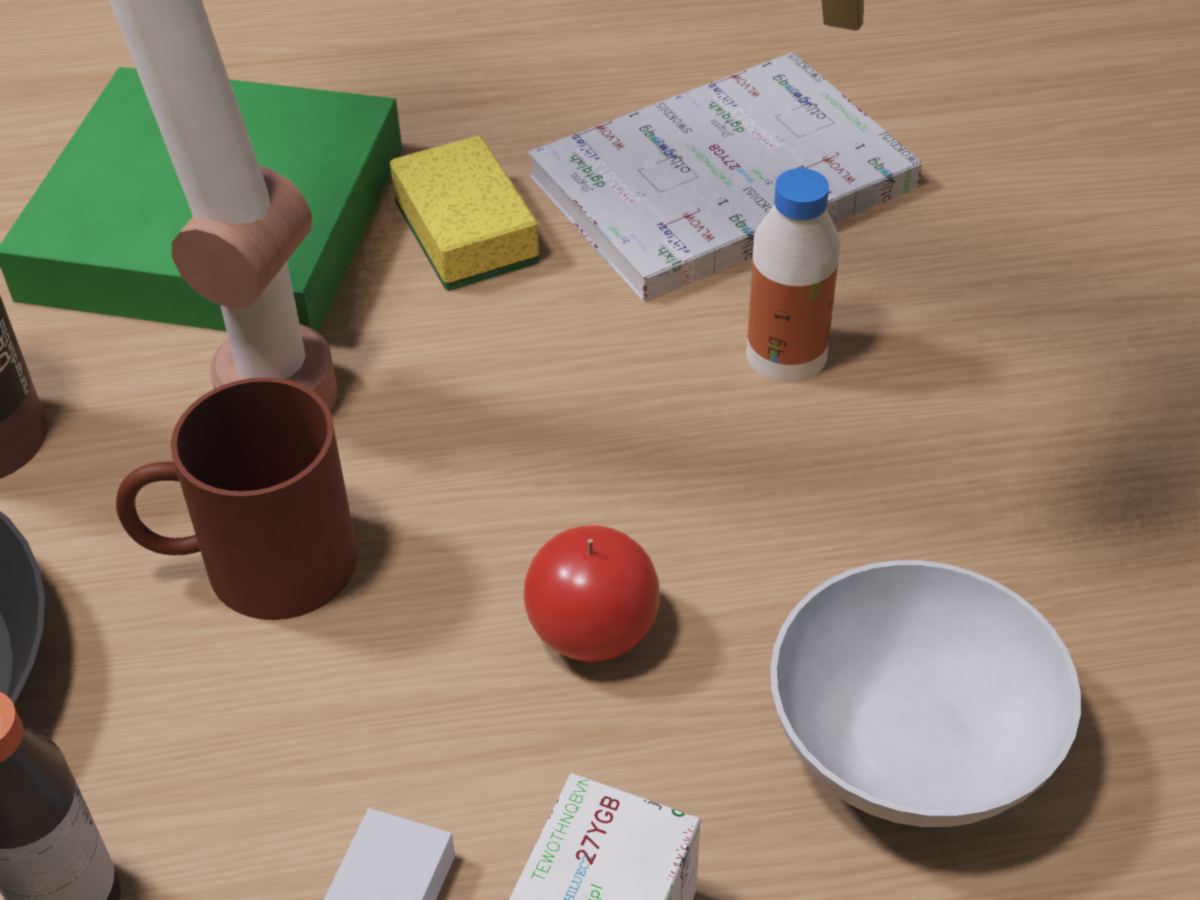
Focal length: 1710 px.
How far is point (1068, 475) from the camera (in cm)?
98.3
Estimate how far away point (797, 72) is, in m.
1.214
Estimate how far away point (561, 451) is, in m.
1.002
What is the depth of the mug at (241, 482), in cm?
93.6
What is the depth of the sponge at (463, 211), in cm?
110.9
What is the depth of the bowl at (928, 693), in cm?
81.9
